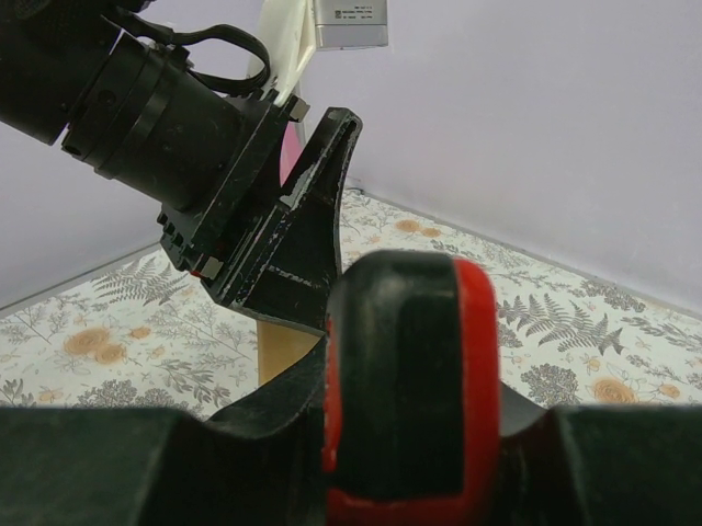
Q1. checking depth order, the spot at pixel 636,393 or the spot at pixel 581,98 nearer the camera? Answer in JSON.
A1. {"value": "spot at pixel 636,393"}

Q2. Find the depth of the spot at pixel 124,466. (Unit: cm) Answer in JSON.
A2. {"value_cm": 3.3}

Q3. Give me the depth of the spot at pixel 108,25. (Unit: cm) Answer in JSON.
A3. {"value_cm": 18.3}

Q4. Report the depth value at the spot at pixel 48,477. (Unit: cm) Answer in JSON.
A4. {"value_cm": 3.3}

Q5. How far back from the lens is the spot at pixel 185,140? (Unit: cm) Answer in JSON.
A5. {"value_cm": 20.0}

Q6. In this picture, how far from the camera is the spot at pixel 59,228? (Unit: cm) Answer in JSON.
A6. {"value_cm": 70.2}

